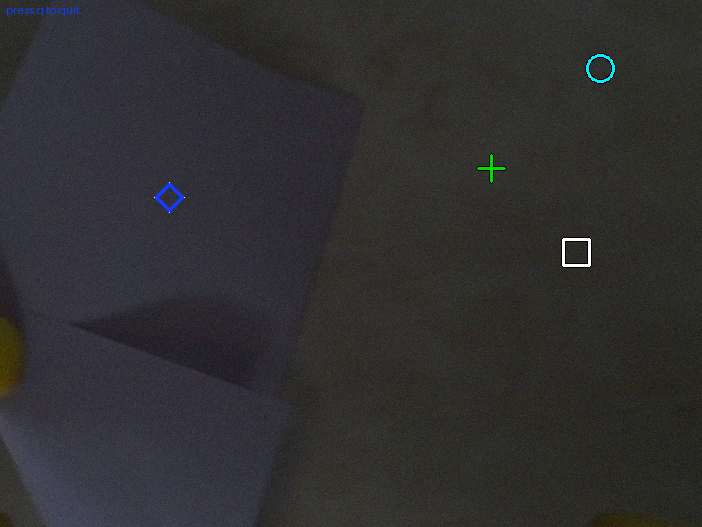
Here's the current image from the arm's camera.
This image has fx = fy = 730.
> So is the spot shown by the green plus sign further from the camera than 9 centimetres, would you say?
Yes
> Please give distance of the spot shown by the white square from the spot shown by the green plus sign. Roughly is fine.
4 centimetres
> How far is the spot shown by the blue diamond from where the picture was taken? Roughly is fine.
21 centimetres
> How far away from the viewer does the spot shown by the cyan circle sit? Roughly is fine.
21 centimetres
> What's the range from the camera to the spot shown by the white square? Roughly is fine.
20 centimetres
